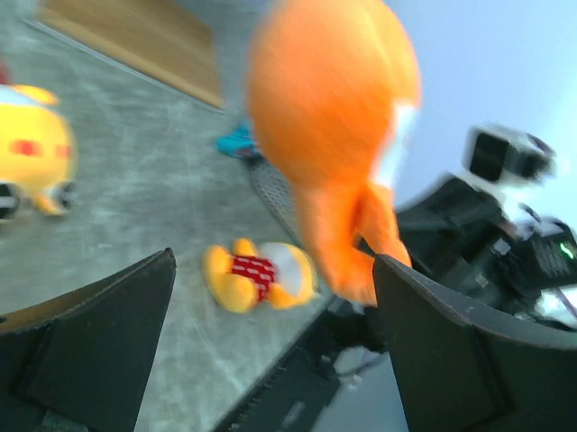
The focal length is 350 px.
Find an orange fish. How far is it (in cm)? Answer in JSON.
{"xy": [335, 74], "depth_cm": 16.8}
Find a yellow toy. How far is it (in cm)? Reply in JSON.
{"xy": [37, 139], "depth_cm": 28.9}
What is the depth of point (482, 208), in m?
0.27
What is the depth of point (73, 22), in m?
0.44
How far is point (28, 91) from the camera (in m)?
0.34
